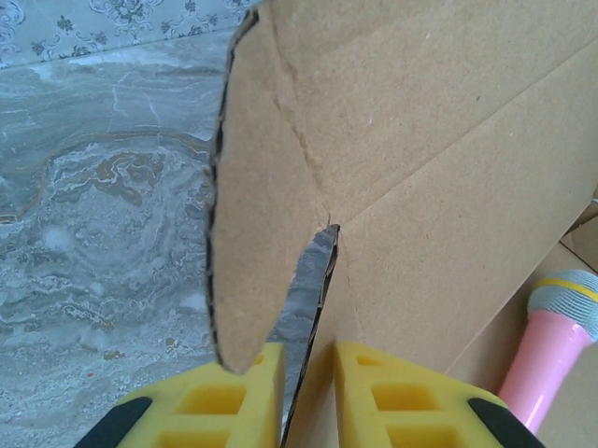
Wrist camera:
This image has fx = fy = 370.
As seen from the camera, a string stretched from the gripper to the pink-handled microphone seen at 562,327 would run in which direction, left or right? right
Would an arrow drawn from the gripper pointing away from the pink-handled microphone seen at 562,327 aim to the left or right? left
